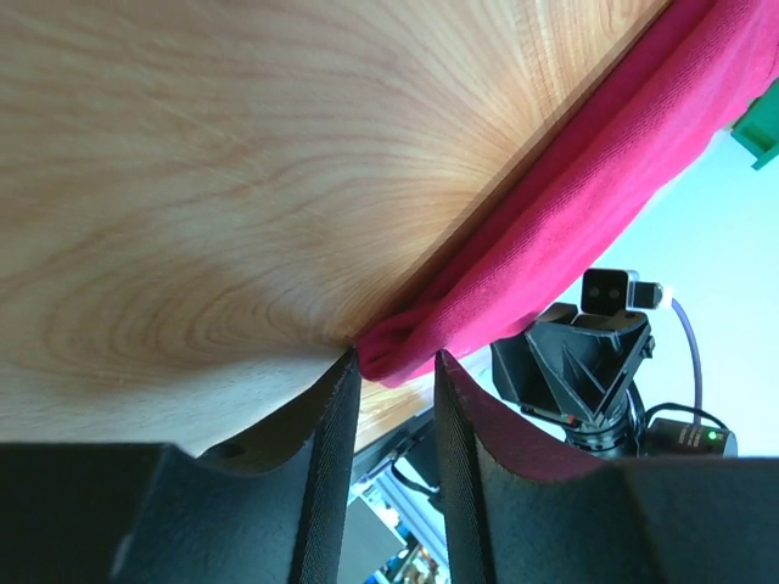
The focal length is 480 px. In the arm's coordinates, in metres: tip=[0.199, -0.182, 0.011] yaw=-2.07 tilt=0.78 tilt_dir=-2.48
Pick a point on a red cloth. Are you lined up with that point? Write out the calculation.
Red cloth: pixel (690, 76)
Where the gripper would land if lowered vertically: (393, 360)
Offset right in the image ≈ 0.088 m
Offset up in the image ≈ 0.065 m
Image right, in the arm's axes = (cos(yaw), sin(yaw)) = (cos(-2.07), sin(-2.07)) = (-0.479, -0.878)
Image up, in the arm's axes = (-sin(yaw), cos(yaw)) = (0.878, -0.479)
Move = offset right · image right + offset up · image up = 0.088 · (-0.479, -0.878) + 0.065 · (0.878, -0.479) = (0.015, -0.108) m
New position = tip + move = (0.199, -0.182) + (0.015, -0.108) = (0.214, -0.290) m
Distance to move = √(0.015² + (-0.108)²) = 0.109 m
Lined up (within 0.02 m)? 0.109 ≥ 0.02, so no
